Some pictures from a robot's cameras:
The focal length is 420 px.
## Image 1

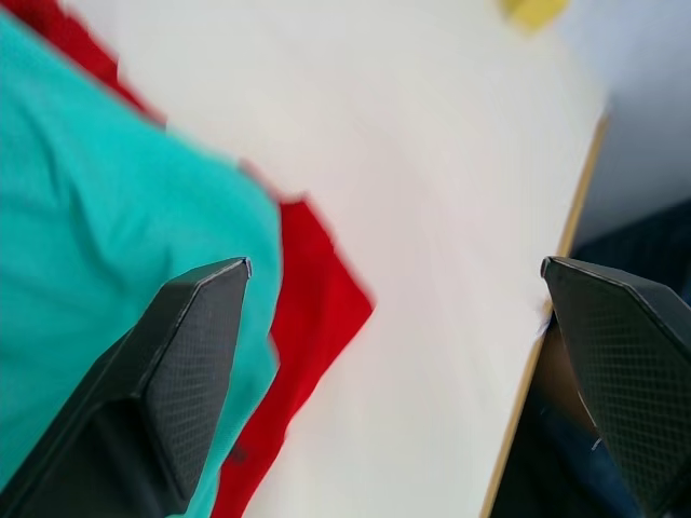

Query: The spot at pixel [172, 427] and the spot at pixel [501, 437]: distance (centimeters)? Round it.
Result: About 28 centimetres
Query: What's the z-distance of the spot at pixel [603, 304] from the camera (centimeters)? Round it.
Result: About 8 centimetres
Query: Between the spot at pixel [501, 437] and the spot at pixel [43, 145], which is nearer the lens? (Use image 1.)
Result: The spot at pixel [43, 145]
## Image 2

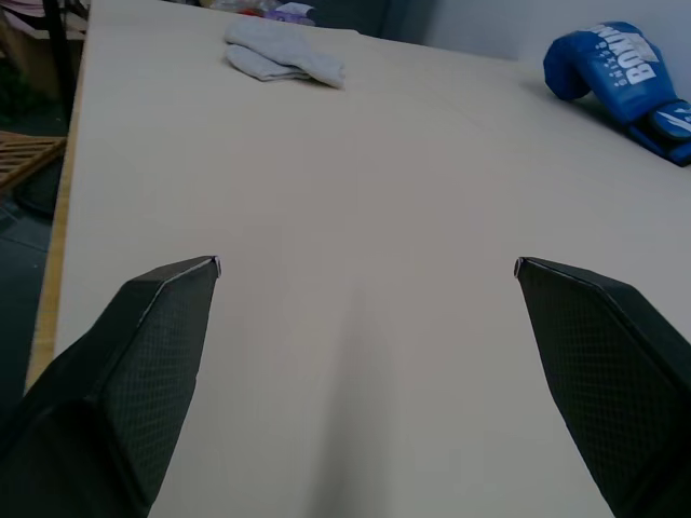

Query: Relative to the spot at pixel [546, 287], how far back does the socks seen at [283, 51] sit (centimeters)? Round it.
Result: About 40 centimetres
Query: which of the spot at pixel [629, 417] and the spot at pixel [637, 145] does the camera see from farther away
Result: The spot at pixel [637, 145]
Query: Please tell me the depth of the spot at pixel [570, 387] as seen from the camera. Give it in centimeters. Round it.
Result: About 8 centimetres
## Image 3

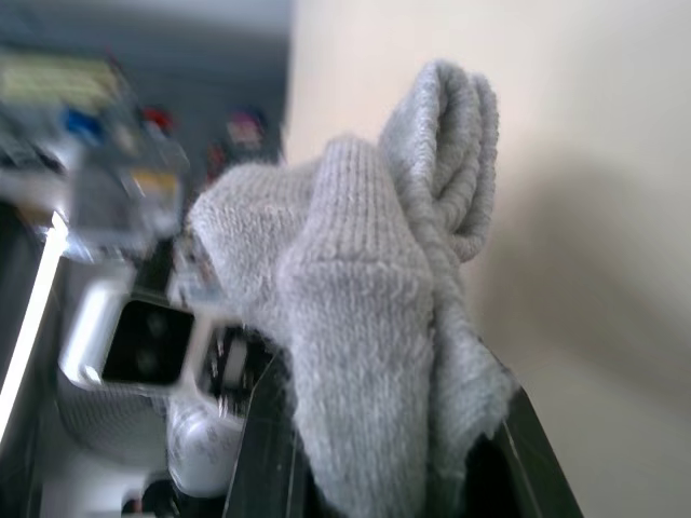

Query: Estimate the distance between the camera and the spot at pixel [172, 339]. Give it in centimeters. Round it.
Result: About 20 centimetres
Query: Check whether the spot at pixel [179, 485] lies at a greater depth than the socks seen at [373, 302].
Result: Yes
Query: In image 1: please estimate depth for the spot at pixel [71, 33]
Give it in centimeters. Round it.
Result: About 21 centimetres
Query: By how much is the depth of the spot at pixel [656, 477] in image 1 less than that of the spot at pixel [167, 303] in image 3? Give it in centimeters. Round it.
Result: 14 centimetres
